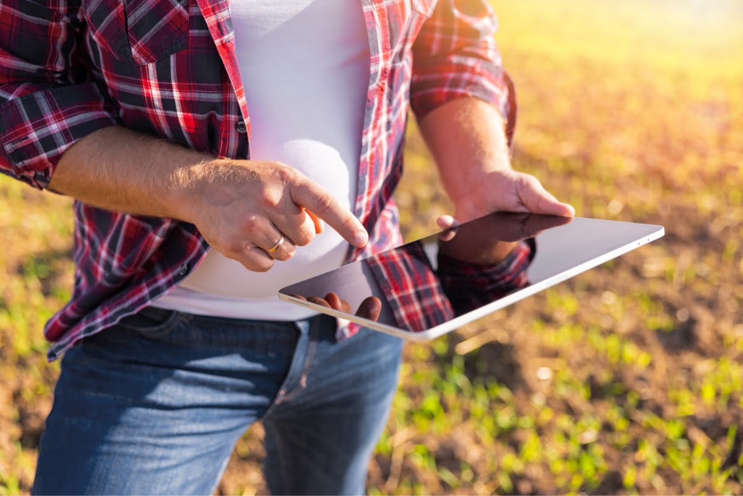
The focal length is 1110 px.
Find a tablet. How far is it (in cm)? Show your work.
Position in the image: (465, 271)
Opposite edges: (282, 298), (662, 227)
Apparent size = √((662 − 282)² + (298 − 227)²) = 387 px
True size ≈ 31.0 cm
Depth = focal length × true size / apparent size = 1110 × 31.0 / 387 = 88.9 cm
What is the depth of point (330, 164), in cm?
94.7
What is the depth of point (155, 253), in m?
0.951
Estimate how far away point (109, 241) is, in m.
0.953
